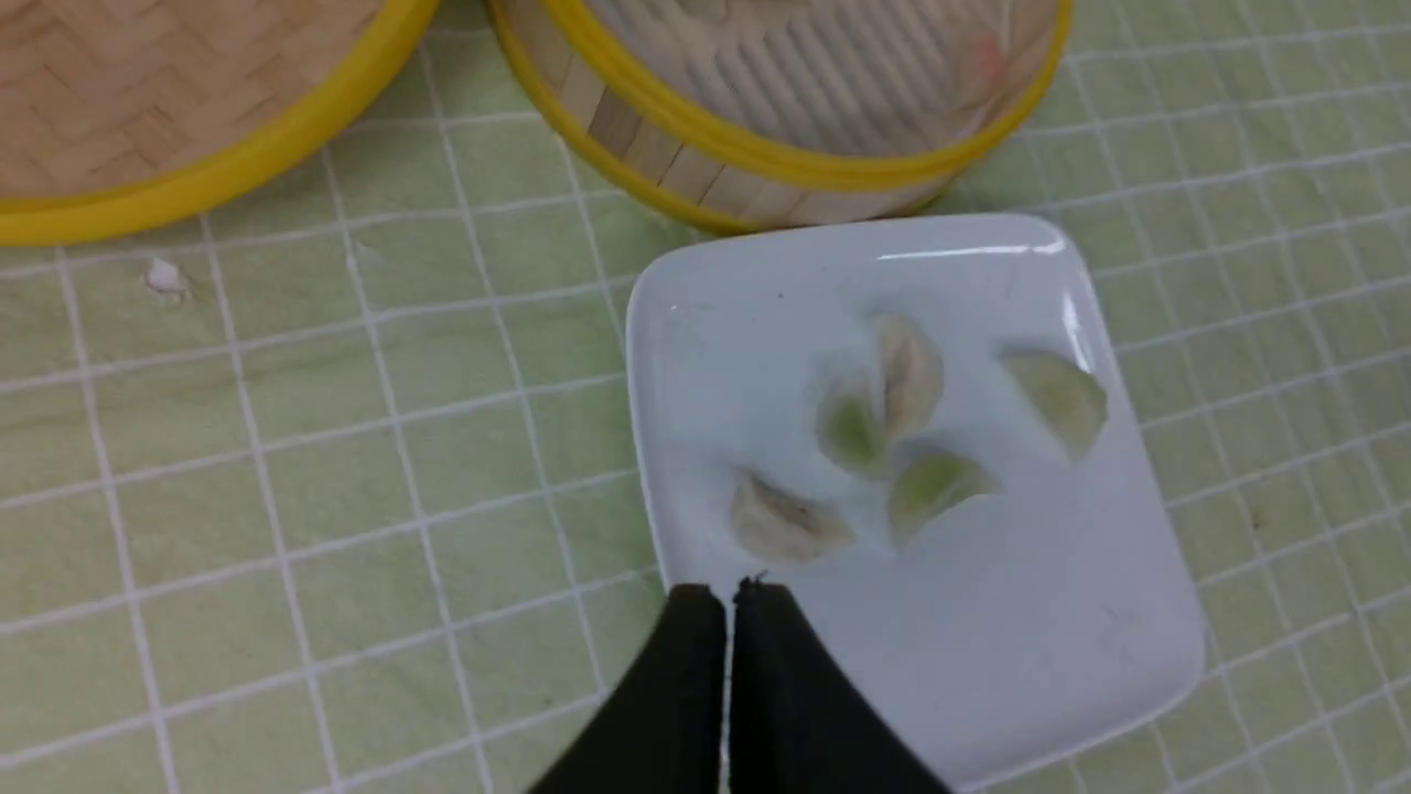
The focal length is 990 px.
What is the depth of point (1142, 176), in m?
0.528
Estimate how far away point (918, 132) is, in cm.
45.2
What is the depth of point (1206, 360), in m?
0.510
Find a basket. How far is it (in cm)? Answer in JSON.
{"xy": [772, 114], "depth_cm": 43.2}
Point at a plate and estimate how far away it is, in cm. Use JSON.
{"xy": [1011, 632], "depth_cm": 42.7}
